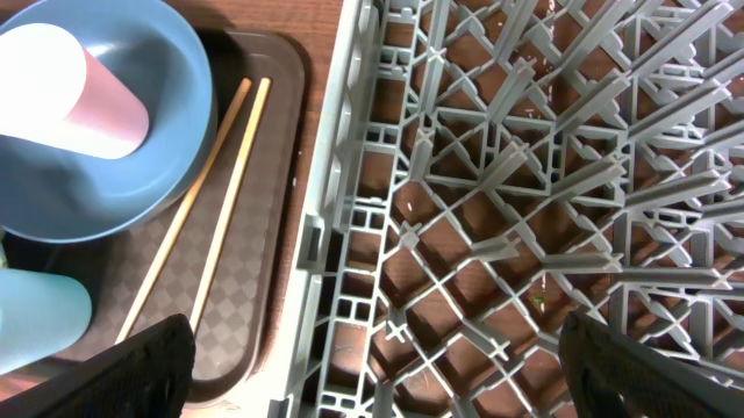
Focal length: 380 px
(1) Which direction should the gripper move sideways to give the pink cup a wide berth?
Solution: Right.
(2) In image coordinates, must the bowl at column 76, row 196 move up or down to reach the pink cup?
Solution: Up.
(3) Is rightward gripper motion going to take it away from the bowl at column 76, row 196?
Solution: Yep.
